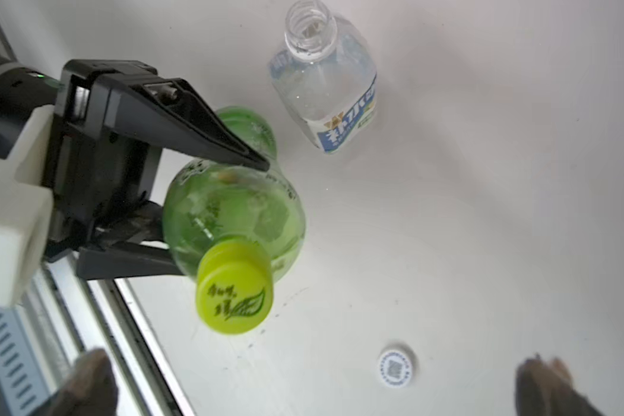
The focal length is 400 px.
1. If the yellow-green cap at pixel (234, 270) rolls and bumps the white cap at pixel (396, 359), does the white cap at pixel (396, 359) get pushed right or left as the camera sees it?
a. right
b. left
a. right
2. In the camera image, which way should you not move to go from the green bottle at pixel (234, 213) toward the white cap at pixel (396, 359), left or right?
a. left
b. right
a. left
